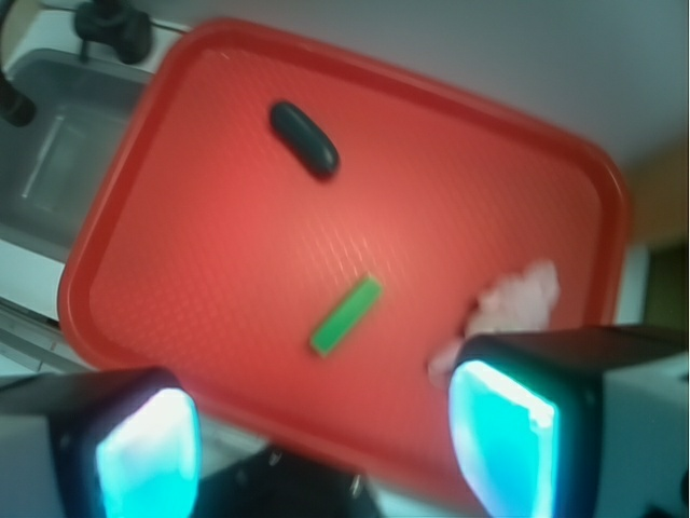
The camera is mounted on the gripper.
> Depth to the light green rectangular block at pixel 347,315, please. Use inches.
The light green rectangular block at pixel 347,315 sits about 9.8 in away.
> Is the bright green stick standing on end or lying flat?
Lying flat
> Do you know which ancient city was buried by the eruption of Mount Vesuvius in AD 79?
Pompeii was buried by the eruption of Mount Vesuvius in AD 79.
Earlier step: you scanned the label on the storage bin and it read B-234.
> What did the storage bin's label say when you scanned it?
B-234
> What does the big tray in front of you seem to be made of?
Plastic
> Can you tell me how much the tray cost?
No, a photo can't show that
